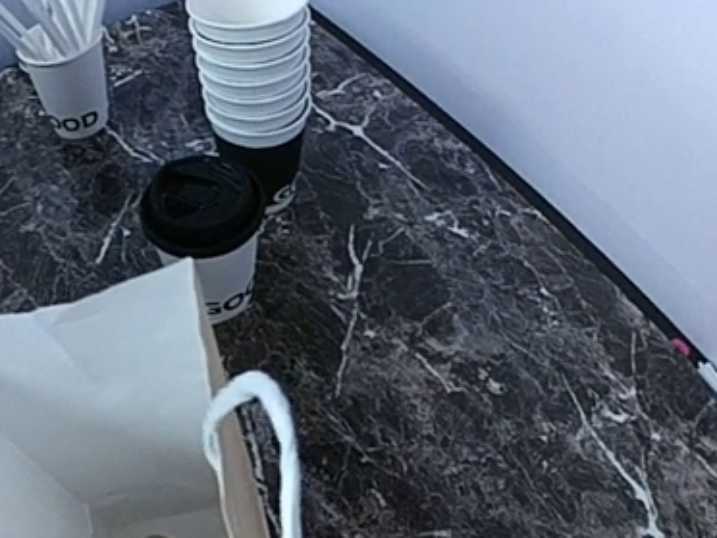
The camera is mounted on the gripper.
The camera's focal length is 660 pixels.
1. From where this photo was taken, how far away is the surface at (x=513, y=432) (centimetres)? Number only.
48.9
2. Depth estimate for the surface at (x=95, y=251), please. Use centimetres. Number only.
55.7
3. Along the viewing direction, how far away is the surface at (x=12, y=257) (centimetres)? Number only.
54.5
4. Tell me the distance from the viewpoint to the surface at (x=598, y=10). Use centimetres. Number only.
51.1
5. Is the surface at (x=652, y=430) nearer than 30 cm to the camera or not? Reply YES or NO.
NO.
